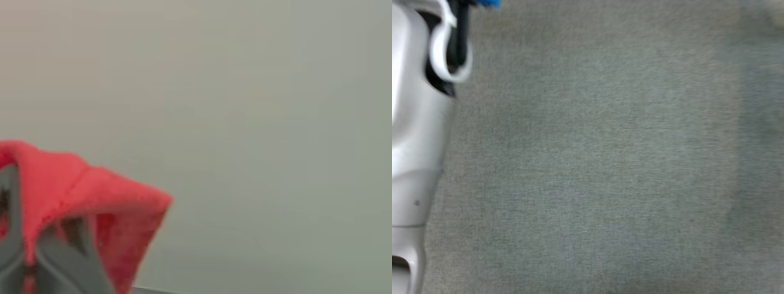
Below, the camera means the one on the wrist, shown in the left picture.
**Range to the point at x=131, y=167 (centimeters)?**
Roughly 49.5 centimeters from the viewpoint.

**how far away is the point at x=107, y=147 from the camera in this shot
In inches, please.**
18.7 inches.

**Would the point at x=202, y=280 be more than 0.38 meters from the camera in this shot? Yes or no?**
yes

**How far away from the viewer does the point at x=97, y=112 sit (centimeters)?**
The camera is 44.9 centimeters from the point at x=97, y=112.

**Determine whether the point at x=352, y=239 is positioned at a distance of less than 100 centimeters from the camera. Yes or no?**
yes

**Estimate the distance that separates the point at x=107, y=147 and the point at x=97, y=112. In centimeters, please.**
4.3 centimeters or so.

